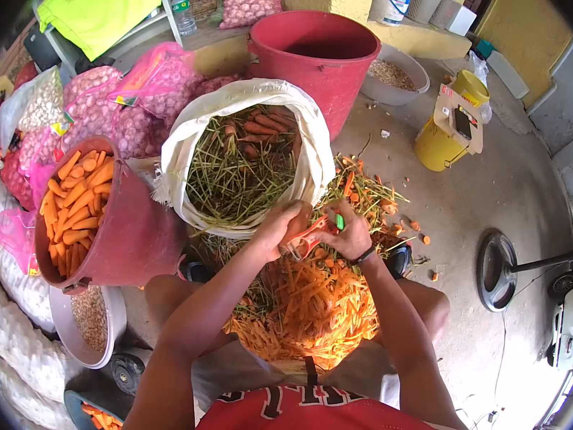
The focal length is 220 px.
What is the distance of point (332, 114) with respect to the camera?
0.797m

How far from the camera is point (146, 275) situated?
618 mm

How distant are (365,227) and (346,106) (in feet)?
1.992

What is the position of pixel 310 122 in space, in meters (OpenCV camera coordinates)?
(0.053, -0.205, 0.456)

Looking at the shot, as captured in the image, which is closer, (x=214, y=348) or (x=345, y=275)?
(x=214, y=348)

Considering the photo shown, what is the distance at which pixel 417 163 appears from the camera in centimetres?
106.9

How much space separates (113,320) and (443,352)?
157.9 centimetres

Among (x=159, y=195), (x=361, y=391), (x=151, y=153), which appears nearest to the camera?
(x=361, y=391)

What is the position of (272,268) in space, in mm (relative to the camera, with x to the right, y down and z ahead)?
(-41, 158, 646)

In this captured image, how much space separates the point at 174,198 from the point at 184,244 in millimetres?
388

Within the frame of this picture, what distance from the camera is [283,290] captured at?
0.602 m

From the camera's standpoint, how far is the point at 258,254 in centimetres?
38.0

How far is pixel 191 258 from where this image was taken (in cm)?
86.0

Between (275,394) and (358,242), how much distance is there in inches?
11.92

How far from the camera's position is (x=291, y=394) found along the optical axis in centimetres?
26.9

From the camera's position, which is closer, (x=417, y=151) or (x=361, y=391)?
(x=361, y=391)

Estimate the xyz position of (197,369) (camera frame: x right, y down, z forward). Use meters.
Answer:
(-0.170, 0.286, 0.314)

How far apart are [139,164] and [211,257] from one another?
52.7 centimetres

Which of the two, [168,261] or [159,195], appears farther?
[168,261]

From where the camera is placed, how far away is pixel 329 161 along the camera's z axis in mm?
521

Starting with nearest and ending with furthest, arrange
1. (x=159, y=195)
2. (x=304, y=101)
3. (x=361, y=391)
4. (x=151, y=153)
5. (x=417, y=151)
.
(x=361, y=391) → (x=304, y=101) → (x=159, y=195) → (x=151, y=153) → (x=417, y=151)

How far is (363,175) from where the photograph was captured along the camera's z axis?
39.45 inches

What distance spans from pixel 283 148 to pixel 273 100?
281mm
